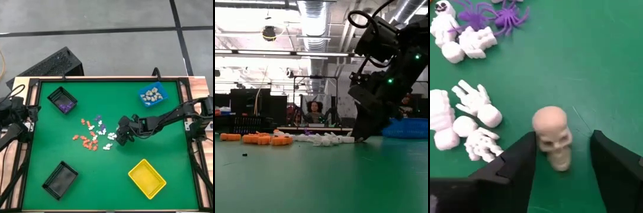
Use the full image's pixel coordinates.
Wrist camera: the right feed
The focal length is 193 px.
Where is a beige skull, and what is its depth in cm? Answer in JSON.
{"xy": [552, 136], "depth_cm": 9.6}
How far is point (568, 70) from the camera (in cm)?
11.8
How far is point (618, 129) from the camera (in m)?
0.10
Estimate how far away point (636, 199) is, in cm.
6.4
